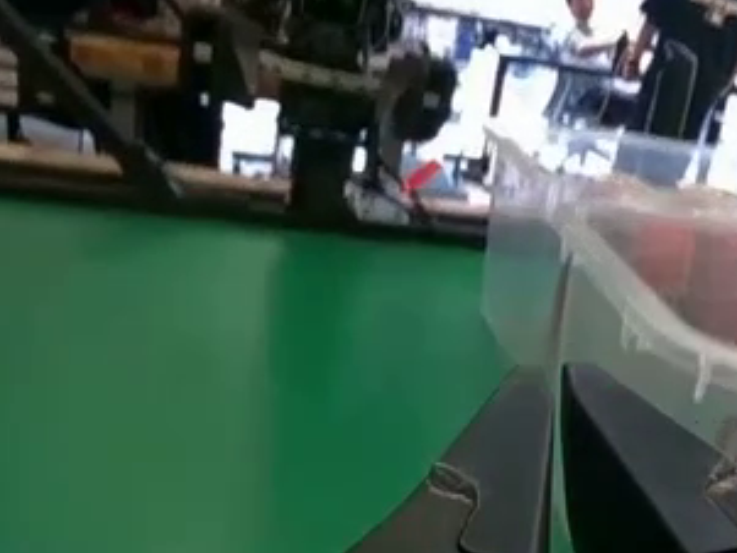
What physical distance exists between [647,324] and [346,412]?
0.258 metres

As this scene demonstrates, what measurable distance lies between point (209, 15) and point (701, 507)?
56.7 cm

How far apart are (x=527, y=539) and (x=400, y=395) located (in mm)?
464

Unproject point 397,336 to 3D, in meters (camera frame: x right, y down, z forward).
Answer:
(0.025, 0.046, 0.613)

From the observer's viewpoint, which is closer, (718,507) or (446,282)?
(718,507)

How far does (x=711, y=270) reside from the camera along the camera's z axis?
18.56 inches

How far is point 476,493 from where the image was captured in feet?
0.227

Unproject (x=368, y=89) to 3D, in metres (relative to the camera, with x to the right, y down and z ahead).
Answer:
(0.002, -0.135, 0.582)

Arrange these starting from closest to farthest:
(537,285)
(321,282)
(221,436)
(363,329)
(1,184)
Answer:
1. (221,436)
2. (537,285)
3. (363,329)
4. (321,282)
5. (1,184)

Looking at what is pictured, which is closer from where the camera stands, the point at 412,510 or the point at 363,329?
the point at 412,510

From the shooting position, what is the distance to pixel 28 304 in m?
0.602

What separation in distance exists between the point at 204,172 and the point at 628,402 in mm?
801

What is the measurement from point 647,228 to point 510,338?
0.537 feet

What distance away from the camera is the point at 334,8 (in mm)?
572

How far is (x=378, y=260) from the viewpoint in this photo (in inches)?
30.89

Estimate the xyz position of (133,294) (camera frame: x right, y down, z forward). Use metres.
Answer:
(-0.175, 0.014, 0.641)

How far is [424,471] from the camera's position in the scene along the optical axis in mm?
443

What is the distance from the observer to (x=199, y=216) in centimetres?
83.5

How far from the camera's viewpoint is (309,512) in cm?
40.0

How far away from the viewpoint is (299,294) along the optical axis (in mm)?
676

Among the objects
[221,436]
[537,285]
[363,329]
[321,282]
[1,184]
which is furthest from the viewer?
[1,184]

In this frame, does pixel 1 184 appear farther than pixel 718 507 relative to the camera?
Yes

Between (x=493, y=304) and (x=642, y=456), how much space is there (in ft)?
1.869
